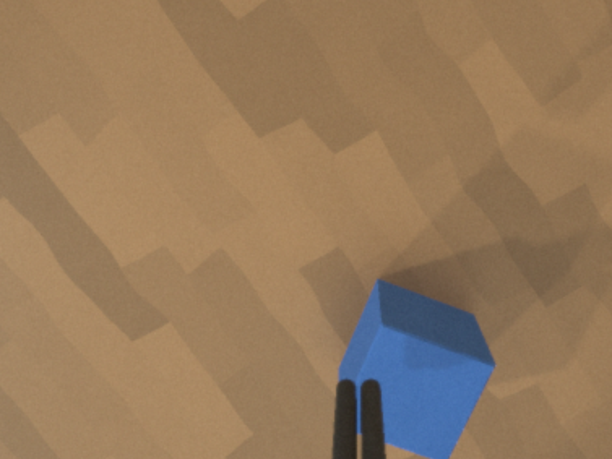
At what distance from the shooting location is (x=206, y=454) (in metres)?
0.200

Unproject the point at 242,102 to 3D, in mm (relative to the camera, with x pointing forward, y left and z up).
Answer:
(167, 17, 34)

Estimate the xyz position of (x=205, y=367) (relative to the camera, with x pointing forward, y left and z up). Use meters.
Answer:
(0.191, 0.029, -0.041)

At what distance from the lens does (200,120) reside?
6.67 inches

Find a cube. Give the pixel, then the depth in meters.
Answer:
(419,367), 0.152 meters

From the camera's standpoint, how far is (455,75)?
16.0cm

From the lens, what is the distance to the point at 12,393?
198 millimetres

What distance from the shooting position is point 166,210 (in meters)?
0.177

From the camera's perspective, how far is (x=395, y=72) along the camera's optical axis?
0.161 m

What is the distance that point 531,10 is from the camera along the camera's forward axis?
0.154 meters

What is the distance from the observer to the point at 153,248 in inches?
7.13
